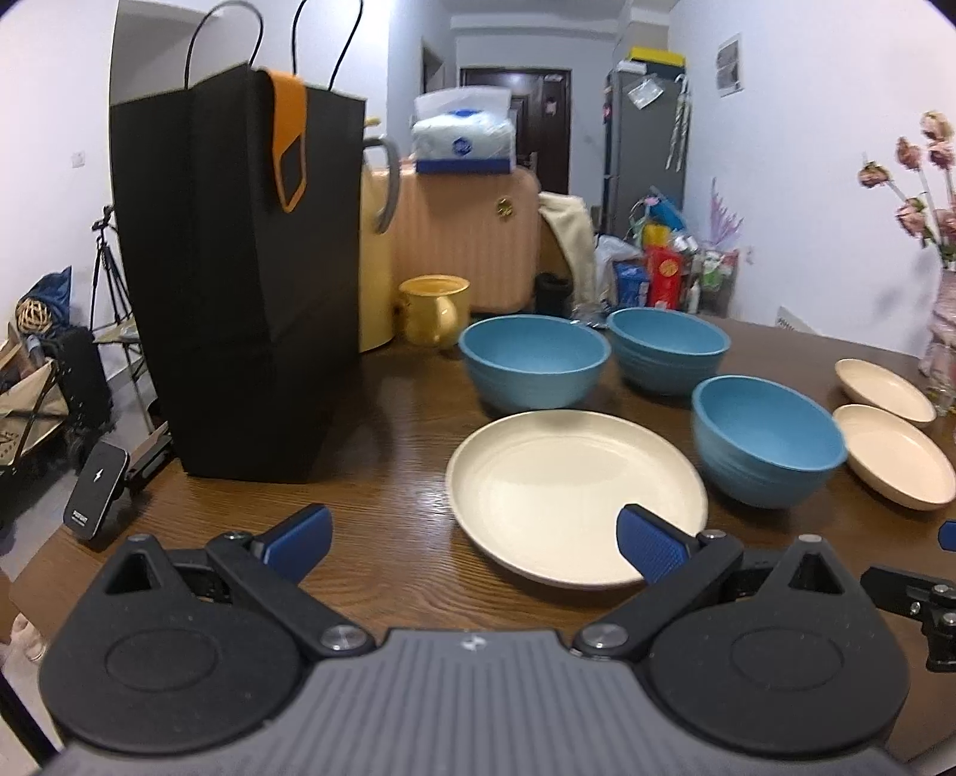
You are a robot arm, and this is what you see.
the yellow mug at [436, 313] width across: 9.3 cm
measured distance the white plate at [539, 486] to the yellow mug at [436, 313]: 31.2 cm
